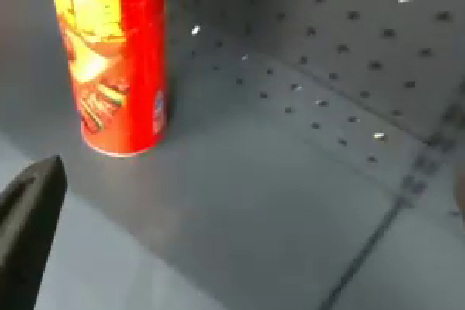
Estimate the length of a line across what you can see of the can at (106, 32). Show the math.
Physical size ~ 6.0 cm
Edge pixels: (63, 34), (164, 31)
Size in the image = sqrt((164 - 63)**2 + (34 - 31)**2) = 101 px
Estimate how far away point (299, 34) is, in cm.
35.2
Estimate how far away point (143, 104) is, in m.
0.35
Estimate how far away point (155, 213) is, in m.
0.37
